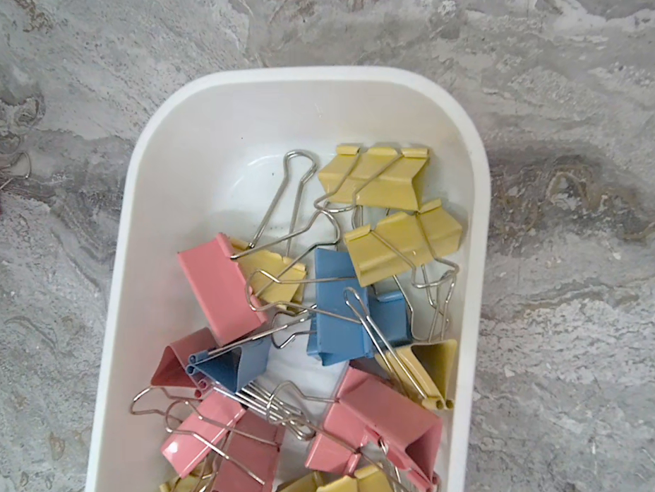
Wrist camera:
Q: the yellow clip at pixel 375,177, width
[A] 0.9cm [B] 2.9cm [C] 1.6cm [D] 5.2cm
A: B
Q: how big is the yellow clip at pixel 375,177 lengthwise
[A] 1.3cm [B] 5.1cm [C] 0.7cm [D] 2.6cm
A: B
